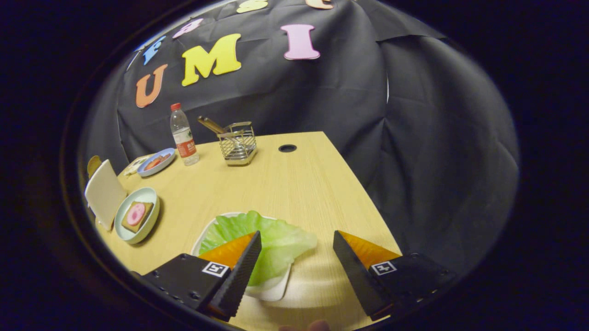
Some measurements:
Q1. Any idea how far the spot at pixel x=353, y=79 is from the spot at pixel x=280, y=133?
Options: 12.8 inches | 18.9 inches
A1. 18.9 inches

Q2. Going by depth from the camera, is the spot at pixel x=257, y=156 the nearer one relative to the spot at pixel x=286, y=224?
Options: Yes | No
A2. No

Q3. How far is the spot at pixel x=280, y=133 from where the picture was taken?
Options: 27.7 inches | 17.9 inches
A3. 27.7 inches

Q4. Tell me how much more distant the spot at pixel x=244, y=153 is than the spot at pixel x=347, y=194.
Options: 7.7 inches | 4.8 inches
A4. 4.8 inches

Q5. what is distance of the spot at pixel x=353, y=79 to the camera
Options: 21.5 inches | 43.2 inches
A5. 21.5 inches

Q6. need distance the spot at pixel x=244, y=153 to the spot at pixel x=286, y=224
Options: 10.2 inches | 5.5 inches
A6. 10.2 inches

